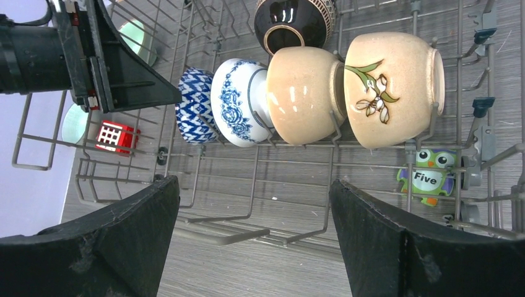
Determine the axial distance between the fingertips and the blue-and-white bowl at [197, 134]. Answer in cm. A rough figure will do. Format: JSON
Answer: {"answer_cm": 18}
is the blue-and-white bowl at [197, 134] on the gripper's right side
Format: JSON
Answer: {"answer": false}
